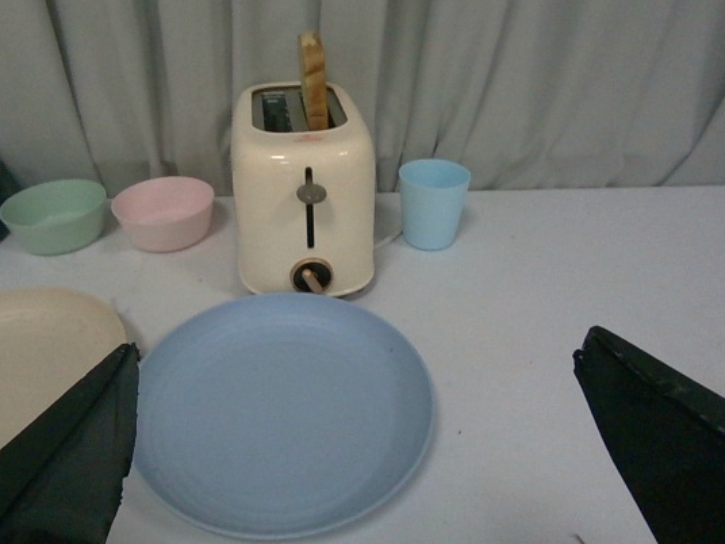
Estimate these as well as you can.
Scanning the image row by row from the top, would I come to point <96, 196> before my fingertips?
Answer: yes
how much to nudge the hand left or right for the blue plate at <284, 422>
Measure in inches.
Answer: left 0.6 inches
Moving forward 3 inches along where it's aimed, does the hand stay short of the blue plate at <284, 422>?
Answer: yes
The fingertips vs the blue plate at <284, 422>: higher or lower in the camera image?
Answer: higher
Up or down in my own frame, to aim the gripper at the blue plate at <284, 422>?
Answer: down
